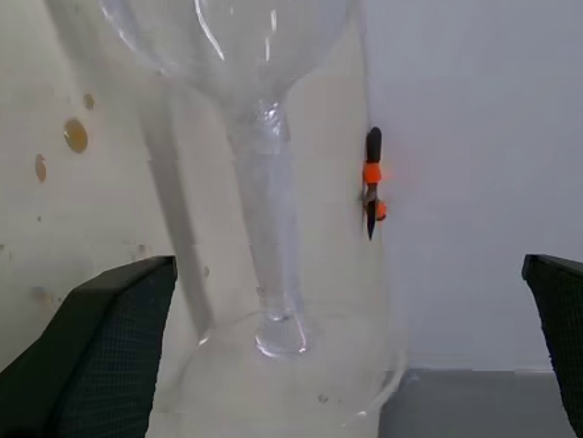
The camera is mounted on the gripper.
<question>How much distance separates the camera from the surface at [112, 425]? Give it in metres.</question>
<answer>0.071</answer>
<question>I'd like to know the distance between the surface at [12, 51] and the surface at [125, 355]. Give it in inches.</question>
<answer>2.9</answer>
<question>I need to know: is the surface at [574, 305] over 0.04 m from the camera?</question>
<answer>Yes.</answer>
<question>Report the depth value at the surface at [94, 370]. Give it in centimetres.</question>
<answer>6.6</answer>
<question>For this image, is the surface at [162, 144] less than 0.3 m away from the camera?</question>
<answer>Yes.</answer>
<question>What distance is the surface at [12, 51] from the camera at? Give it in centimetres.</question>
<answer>10.9</answer>
